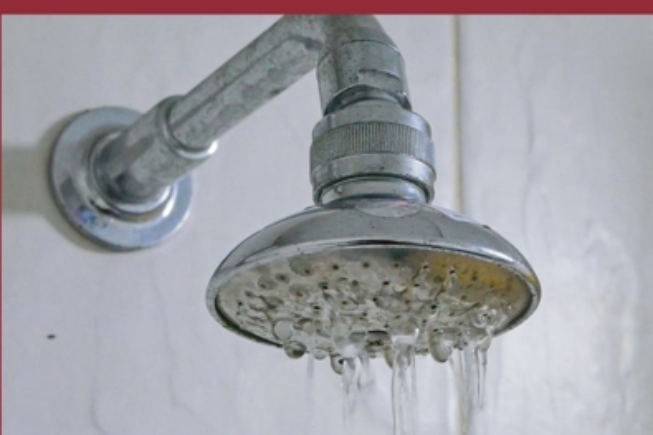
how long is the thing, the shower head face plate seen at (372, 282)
around 0.085 m

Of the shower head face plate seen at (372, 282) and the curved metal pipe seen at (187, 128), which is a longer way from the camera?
The curved metal pipe, it's more distant.

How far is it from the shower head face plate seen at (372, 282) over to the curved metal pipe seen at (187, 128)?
0.126 m or so.

